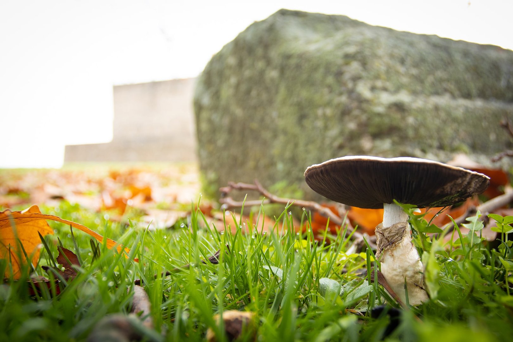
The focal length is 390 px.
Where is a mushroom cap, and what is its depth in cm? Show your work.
Location: (392, 181)
Edge pixels: (305, 178), (488, 184)
Apparent span = sqrt((488 - 305)^2 + (184 - 178)^2) = 183 px
Real span ≈ 9.0 cm
Distance from the camera = focal length * real span / apparent span = 390 * 9.0 / 183 = 19.2 cm
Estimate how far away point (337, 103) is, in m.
0.399
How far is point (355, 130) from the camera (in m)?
0.384
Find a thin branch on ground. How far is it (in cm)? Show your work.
Location: (283, 201)
Edge pixels: (220, 188), (373, 241)
Apparent span = sqrt((373 - 220)^2 + (241 - 188)^2) = 162 px
Real span ≈ 14.0 cm
Distance from the camera = focal length * real span / apparent span = 390 * 14.0 / 162 = 33.7 cm
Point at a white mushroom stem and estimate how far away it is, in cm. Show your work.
Location: (399, 256)
Edge pixels: (386, 203), (413, 304)
Apparent span = sqrt((413 - 386)^2 + (304 - 203)^2) = 105 px
Real span ≈ 5.5 cm
Distance from the camera = focal length * real span / apparent span = 390 * 5.5 / 105 = 20.4 cm
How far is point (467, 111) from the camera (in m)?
0.430
